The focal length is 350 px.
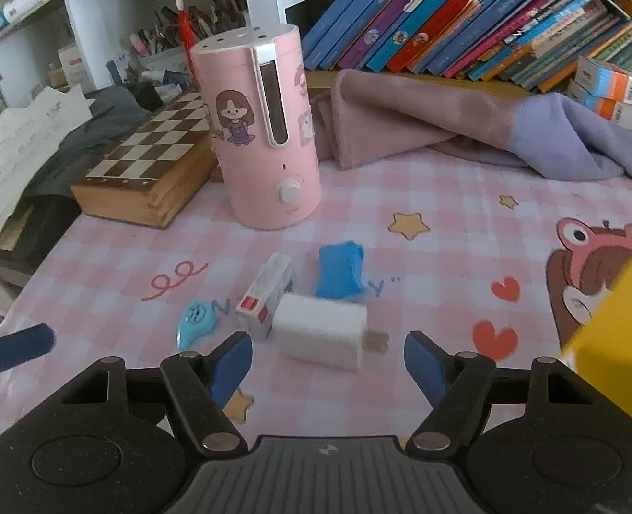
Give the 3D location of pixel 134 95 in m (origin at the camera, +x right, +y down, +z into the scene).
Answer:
(-0.299, -0.263, 0.492)

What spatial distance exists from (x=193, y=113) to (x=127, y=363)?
0.327m

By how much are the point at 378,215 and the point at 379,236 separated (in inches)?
1.07

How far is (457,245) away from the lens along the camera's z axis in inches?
11.31

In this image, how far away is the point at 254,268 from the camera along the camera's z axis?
0.294 metres

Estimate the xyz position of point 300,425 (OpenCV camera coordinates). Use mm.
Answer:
(-10, 103, 203)

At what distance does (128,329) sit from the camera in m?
0.264

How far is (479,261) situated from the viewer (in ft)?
0.896

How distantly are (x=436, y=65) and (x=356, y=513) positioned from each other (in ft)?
1.734

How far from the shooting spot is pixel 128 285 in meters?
0.296

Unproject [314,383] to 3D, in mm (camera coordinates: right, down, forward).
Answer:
(-1, 81, 222)

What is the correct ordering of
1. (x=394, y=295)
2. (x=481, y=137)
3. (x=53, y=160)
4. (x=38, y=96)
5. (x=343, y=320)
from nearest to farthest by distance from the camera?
(x=343, y=320), (x=394, y=295), (x=481, y=137), (x=53, y=160), (x=38, y=96)

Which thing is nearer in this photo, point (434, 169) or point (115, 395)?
point (115, 395)

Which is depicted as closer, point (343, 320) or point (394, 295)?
point (343, 320)

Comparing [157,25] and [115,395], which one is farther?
[157,25]

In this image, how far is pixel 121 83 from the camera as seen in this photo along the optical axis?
0.607 m

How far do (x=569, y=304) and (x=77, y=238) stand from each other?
0.502 m

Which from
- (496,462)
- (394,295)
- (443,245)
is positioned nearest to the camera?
(496,462)

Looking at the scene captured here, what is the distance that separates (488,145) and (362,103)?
0.494 ft

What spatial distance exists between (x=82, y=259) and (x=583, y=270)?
0.494 m

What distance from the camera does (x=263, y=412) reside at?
0.211 meters

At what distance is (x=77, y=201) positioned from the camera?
366mm

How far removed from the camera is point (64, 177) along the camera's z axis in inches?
14.93
